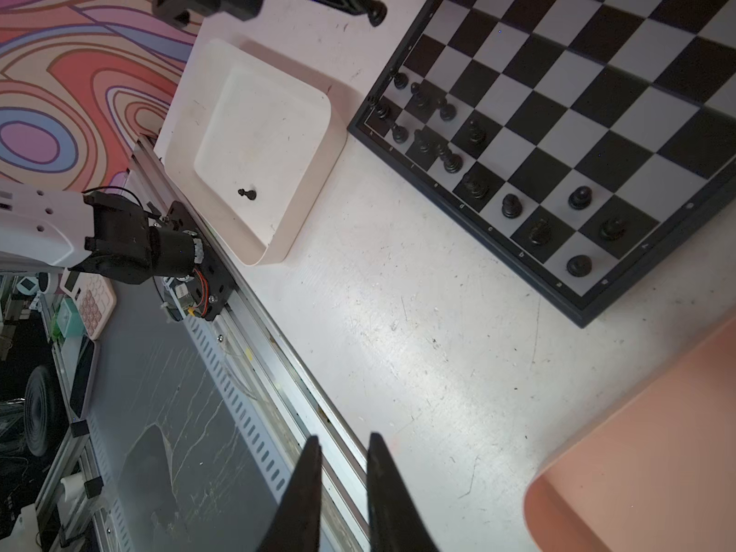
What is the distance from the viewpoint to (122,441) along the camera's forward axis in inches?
20.08

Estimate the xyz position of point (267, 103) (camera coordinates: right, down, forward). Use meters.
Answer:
(-0.131, -0.209, 0.390)

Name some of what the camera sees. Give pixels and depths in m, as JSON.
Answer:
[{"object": "pink tray", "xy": [680, 430], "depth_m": 0.198}, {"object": "white tray", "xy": [221, 71], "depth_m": 0.434}]

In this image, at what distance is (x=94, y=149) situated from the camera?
1.740 ft

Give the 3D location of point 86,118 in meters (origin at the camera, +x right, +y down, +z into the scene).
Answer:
(-0.492, -0.258, 0.498)

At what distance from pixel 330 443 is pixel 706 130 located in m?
0.349

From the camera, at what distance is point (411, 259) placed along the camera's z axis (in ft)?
0.938

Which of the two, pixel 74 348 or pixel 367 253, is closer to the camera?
pixel 367 253

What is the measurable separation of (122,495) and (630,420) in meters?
0.711

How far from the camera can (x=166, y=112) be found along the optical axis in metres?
0.576

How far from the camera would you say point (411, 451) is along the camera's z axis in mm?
274

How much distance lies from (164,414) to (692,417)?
57.8 cm

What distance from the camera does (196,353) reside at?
42.8 cm

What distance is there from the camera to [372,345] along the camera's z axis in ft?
0.982

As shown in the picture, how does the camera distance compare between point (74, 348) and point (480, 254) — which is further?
point (74, 348)

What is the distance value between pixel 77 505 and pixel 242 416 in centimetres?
50.7

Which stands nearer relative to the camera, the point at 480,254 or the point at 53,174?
the point at 480,254

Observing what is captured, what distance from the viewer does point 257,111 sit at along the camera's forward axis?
1.307ft
